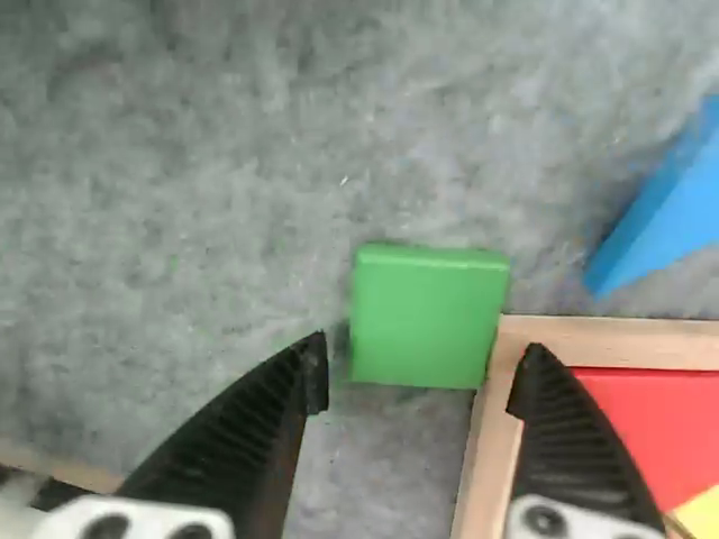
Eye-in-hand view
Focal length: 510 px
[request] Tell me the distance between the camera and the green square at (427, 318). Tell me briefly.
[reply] Depth: 12.0 centimeters.
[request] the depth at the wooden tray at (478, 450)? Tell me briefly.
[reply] About 13.8 centimeters from the camera.
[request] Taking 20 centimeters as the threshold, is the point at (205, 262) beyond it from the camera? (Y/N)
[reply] N.
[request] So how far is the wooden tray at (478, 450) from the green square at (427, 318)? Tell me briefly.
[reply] The distance is about 4.5 centimeters.
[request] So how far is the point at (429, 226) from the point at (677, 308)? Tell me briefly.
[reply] I'd say 6.9 centimeters.
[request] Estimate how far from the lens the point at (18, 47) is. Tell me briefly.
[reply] 10.1 centimeters from the camera.
